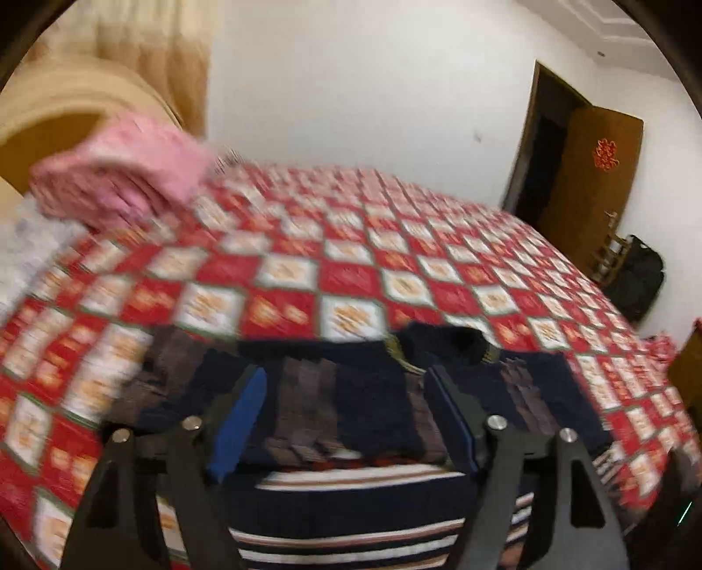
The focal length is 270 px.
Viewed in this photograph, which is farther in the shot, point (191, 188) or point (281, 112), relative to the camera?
point (281, 112)

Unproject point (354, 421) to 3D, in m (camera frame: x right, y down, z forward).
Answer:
(0.011, 0.116, 0.236)

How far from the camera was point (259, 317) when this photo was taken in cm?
34.3

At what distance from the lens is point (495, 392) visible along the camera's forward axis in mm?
284

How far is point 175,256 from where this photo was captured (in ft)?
1.361

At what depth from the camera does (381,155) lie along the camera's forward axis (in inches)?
69.36

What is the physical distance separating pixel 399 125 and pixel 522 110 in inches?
48.65

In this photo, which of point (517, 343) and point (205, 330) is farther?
point (517, 343)

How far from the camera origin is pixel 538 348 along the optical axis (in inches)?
14.88

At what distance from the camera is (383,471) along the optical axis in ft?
0.642

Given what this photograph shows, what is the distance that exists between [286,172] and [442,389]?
1.160 m

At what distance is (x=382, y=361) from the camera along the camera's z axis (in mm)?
304

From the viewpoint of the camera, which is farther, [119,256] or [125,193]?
[125,193]

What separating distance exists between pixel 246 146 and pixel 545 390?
1.951 meters

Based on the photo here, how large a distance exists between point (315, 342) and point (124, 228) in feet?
1.837

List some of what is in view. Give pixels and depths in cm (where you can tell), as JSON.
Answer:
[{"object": "folded pink blanket", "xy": [127, 180], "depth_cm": 42.8}, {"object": "navy patterned sweater", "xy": [373, 412], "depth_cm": 24.8}, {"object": "brown door", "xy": [601, 189]}, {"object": "red checked bedspread", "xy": [359, 272], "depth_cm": 45.9}]

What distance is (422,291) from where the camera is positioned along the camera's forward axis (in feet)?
1.488

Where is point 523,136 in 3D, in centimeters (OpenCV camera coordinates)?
(162.0, -146.7, 166.2)
